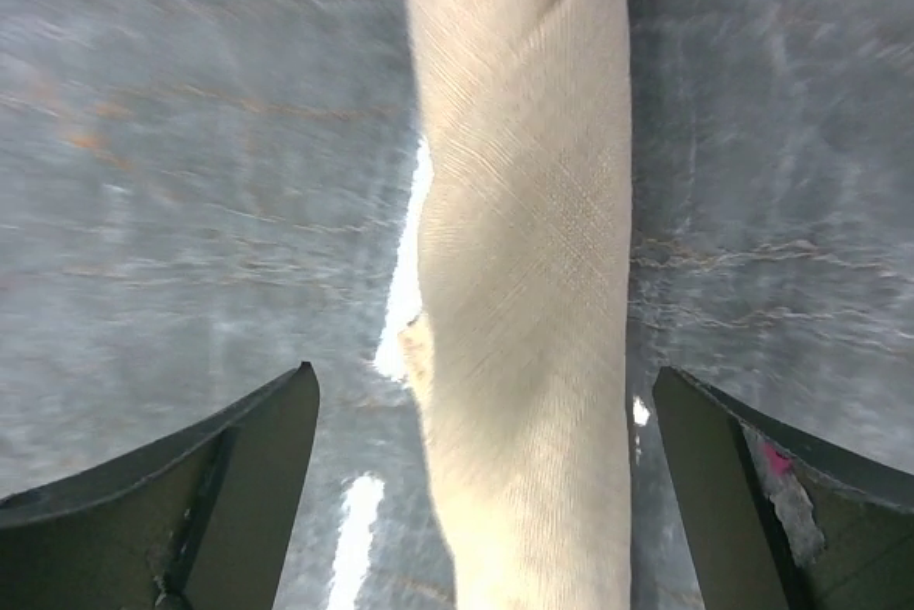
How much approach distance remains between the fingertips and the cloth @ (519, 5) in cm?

5.2 cm

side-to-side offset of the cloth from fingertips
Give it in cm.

0.8 cm to the right

